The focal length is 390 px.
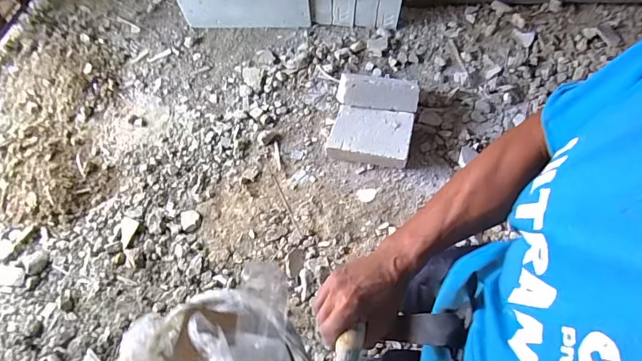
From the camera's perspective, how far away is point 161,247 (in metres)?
1.368

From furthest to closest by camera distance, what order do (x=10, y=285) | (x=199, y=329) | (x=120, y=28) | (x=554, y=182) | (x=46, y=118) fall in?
1. (x=120, y=28)
2. (x=46, y=118)
3. (x=10, y=285)
4. (x=199, y=329)
5. (x=554, y=182)

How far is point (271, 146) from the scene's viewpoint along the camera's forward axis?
155.3 cm

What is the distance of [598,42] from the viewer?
1.801 metres

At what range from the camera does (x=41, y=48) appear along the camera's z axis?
5.543 ft

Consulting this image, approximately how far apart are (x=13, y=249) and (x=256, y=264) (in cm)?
85.1

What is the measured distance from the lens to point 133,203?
1429mm

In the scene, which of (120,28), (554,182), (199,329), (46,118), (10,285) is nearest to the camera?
(554,182)

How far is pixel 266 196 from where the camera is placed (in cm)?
146.7

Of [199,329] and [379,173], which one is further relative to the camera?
[379,173]

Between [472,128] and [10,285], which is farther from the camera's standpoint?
[472,128]

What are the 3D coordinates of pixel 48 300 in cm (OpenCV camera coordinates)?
(-91.1, 40.1, 130.0)

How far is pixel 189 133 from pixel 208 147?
4.25 inches

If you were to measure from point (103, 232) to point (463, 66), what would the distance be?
161.7 centimetres

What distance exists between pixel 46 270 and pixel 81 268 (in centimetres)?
11.8

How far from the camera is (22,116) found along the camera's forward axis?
1.568 m

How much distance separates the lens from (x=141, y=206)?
142.7 cm

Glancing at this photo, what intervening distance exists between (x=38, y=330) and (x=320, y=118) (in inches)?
48.56

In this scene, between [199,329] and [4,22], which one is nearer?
[199,329]

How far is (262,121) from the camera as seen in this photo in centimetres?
160.2

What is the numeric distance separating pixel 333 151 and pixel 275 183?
0.828 ft

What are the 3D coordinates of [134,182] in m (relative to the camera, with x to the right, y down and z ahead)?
(-0.701, 0.006, 1.463)

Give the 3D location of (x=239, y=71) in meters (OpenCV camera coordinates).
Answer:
(-0.356, -0.479, 1.711)
